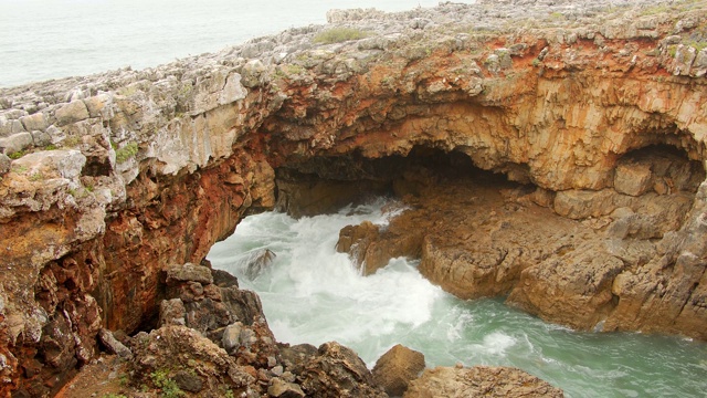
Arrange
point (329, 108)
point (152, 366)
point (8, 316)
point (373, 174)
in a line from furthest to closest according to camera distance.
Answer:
point (373, 174) → point (329, 108) → point (152, 366) → point (8, 316)

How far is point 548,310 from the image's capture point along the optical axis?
18.4 metres

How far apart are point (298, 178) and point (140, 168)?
41.7 feet

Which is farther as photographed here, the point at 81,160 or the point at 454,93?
the point at 454,93

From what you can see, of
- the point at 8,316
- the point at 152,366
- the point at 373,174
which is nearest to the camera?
the point at 8,316

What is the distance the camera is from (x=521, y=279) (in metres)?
19.0

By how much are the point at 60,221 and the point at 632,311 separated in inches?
632

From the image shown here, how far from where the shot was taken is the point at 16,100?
13.2 metres

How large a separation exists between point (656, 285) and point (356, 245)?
10510 millimetres

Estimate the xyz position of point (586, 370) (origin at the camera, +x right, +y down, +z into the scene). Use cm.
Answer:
(674, 498, 1638)

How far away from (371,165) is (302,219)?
170 inches

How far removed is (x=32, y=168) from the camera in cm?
974

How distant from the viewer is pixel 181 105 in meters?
14.2

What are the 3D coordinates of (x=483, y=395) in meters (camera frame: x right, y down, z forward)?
(3.05, 4.60, 13.26)

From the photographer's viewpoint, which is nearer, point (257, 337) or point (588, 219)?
point (257, 337)

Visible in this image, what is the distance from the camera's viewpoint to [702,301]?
16.7m

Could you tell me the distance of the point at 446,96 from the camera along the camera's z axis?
1928 cm

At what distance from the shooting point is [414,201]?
78.3ft

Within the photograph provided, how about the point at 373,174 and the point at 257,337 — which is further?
the point at 373,174

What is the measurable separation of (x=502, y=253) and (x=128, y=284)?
12256 mm

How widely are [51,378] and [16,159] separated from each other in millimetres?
3854

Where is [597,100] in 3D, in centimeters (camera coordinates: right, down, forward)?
(794, -322, 1842)

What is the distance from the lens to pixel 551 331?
59.4 feet
